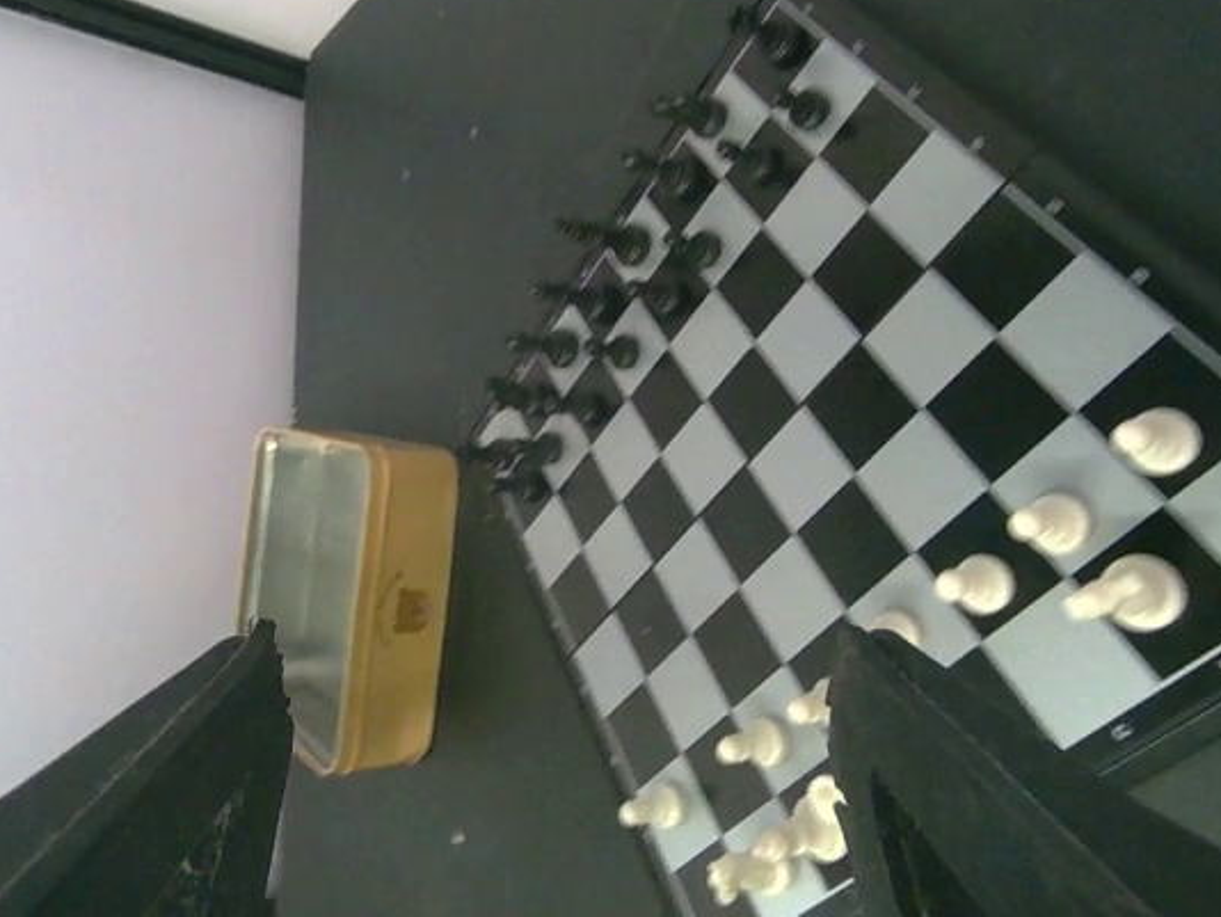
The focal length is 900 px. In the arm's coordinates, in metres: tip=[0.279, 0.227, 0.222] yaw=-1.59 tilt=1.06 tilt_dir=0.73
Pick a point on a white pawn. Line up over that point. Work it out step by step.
White pawn: at (1139, 591)
Spot straight below the gripper: (1196, 625)
Error right in the image: about -0.007 m
Error up in the image: about 0.008 m
Image right, in the arm's axes = (cos(yaw), sin(yaw)) = (cos(-1.59), sin(-1.59)) = (-0.019, -1.000)
Image up, in the arm's axes = (-sin(yaw), cos(yaw)) = (1.000, -0.019)
Move = error right * image right + error up * image up = -0.007 * (-0.019, -1.000) + 0.008 * (1.000, -0.019) = (0.008, 0.007) m
Target = tip + move = (0.279, 0.227) + (0.008, 0.007) = (0.287, 0.234) m
Length of the move = sqrt(0.008^2 + 0.007^2) = 0.011 m
Lined up before the move (within 0.02 m)? 0.011 < 0.02, so yes
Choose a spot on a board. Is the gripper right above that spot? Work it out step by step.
Board: at (915, 344)
Spot straight below the gripper: (1196, 625)
Error right in the image: about -0.064 m
Error up in the image: about 0.084 m
Image right, in the arm's axes = (cos(yaw), sin(yaw)) = (cos(-1.59), sin(-1.59)) = (-0.019, -1.000)
Image up, in the arm's axes = (-sin(yaw), cos(yaw)) = (1.000, -0.019)
Move = error right * image right + error up * image up = -0.064 * (-0.019, -1.000) + 0.084 * (1.000, -0.019) = (0.085, 0.062) m
Target = tip + move = (0.279, 0.227) + (0.085, 0.062) = (0.364, 0.289) m
Length of the move = sqrt(0.085^2 + 0.062^2) = 0.105 m
Lined up (within 0.02 m)? 0.105 >= 0.02, so no
